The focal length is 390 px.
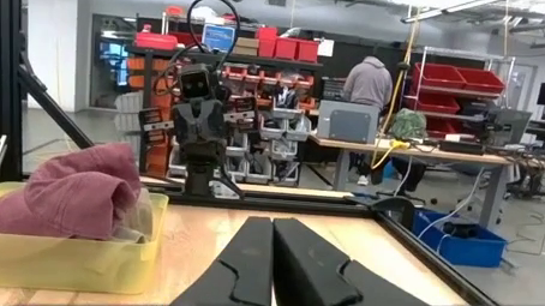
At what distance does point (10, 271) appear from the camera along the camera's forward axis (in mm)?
393

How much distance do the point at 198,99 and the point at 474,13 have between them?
15.796 feet

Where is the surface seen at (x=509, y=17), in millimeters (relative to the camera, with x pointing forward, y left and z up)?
(4377, -2499, 1438)

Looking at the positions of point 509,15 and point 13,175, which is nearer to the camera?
point 13,175

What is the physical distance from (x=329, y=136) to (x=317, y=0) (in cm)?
263.9

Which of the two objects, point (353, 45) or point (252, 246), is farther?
point (353, 45)

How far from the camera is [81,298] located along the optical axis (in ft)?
1.312

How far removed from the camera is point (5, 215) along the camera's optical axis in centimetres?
40.2

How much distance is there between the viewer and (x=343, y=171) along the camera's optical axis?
2.349 m

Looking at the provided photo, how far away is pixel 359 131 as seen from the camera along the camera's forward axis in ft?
7.036

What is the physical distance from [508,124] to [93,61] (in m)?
3.890

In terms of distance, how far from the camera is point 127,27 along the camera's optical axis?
410.3cm

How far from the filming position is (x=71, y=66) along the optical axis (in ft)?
13.093

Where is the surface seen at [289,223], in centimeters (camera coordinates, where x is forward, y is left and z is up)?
(9.2, -0.4, -1.7)

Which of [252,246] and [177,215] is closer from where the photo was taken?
[252,246]

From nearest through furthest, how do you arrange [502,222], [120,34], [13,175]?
1. [13,175]
2. [502,222]
3. [120,34]

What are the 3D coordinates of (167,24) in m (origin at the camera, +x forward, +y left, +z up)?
(3.138, 0.871, 1.062)

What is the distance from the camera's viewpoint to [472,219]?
8.895 feet

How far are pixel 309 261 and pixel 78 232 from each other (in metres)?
0.385

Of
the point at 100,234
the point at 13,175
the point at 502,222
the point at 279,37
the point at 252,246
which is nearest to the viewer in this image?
the point at 252,246

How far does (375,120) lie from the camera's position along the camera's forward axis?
2.132m

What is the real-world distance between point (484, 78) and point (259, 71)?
7.909ft

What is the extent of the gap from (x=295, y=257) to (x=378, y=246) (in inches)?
24.43
